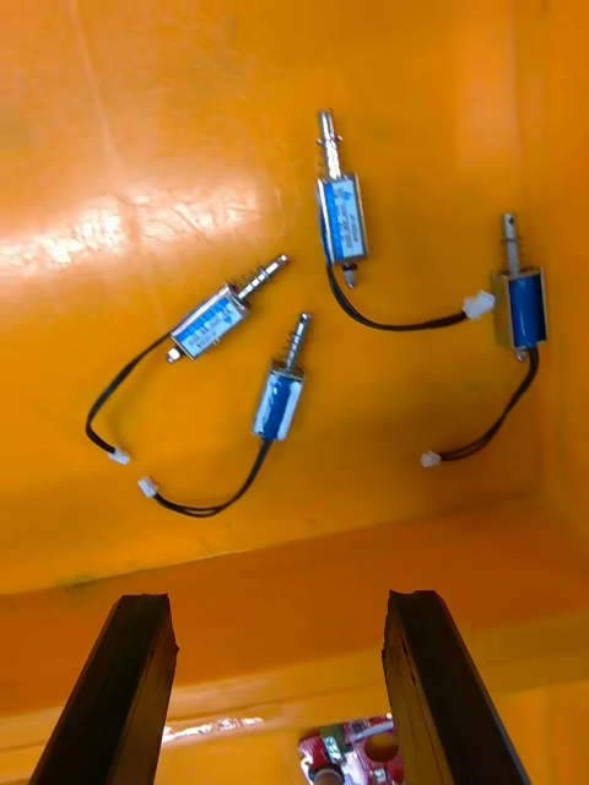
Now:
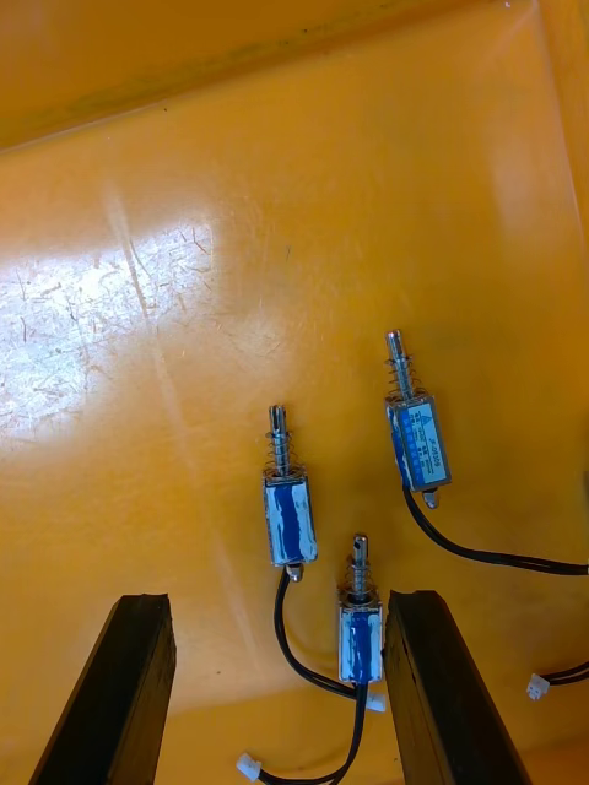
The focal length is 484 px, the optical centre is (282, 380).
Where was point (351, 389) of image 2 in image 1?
[287, 174]
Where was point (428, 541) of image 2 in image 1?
[348, 326]
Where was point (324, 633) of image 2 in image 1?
[252, 405]
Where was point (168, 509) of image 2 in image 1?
[115, 281]
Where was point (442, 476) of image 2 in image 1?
[359, 251]
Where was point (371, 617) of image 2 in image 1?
[293, 384]
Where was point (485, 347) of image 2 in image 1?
[413, 141]
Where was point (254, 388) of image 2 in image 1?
[197, 166]
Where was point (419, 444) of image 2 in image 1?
[340, 219]
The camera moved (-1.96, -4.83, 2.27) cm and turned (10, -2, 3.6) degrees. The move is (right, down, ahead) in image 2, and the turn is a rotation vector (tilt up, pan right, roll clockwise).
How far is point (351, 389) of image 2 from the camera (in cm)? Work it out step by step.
Same point in image 1: (287, 174)
Lens distortion: small
Without the rotation = (287, 174) rotated by (-10, 2, -3.6) degrees = (294, 267)
Disparity in y = 267 - 389 = -122 px
Pixels from centre = 267 - 380 = -113 px
Depth = (focal length * move down - pixels from centre * move ahead) / disparity = (484 * (-4.83) - (-113) * 2.27) / (-122) = (-2337.72 - (-256.51)) / (-122) = -2081.21 / (-122) = 17.1 cm
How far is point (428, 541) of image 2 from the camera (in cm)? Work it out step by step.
Same point in image 1: (348, 326)
Lens distortion: small
Without the rotation = (348, 326) rotated by (-10, 2, -3.6) degrees = (364, 406)
Disparity in y = 406 - 541 = -135 px
Pixels from centre = 406 - 380 = 26 px
Depth = (focal length * move down - pixels from centre * move ahead) / disparity = (484 * (-4.83) - 26 * 2.27) / (-135) = (-2337.72 - 59.02) / (-135) = -2396.74 / (-135) = 17.8 cm
